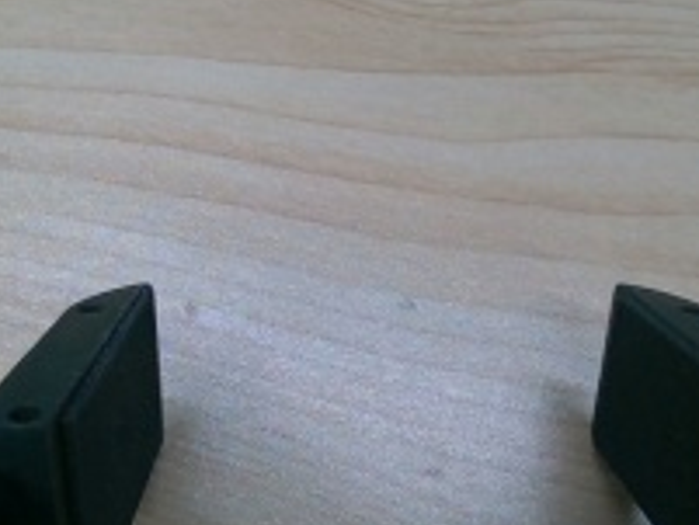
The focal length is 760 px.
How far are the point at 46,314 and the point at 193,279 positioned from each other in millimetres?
23

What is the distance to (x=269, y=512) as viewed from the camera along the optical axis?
0.320 feet

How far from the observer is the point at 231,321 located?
11.3 cm

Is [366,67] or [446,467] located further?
[366,67]

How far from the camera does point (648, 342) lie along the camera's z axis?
8.2cm

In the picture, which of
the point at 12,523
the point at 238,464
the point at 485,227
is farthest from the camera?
the point at 485,227

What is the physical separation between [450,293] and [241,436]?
0.126ft

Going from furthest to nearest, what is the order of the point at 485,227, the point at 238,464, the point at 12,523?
the point at 485,227 → the point at 238,464 → the point at 12,523

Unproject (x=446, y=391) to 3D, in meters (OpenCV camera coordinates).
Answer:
(0.014, 0.018, 0.108)

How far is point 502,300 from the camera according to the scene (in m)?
0.12

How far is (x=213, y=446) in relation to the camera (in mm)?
102

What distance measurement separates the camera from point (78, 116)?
0.13 metres

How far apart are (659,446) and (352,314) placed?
0.05 m

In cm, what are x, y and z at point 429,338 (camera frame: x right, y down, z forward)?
(1.2, 1.1, 11.2)

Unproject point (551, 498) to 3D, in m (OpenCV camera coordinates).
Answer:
(0.027, 0.032, 0.100)

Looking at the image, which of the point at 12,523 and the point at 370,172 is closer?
the point at 12,523

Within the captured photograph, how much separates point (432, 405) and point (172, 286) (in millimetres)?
43

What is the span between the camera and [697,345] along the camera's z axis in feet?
0.25

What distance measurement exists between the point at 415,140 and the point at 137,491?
0.251 ft

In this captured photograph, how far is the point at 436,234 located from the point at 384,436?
0.116ft

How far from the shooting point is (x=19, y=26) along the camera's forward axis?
0.479 feet

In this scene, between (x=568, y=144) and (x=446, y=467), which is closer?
(x=446, y=467)

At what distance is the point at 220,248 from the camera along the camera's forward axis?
0.12m
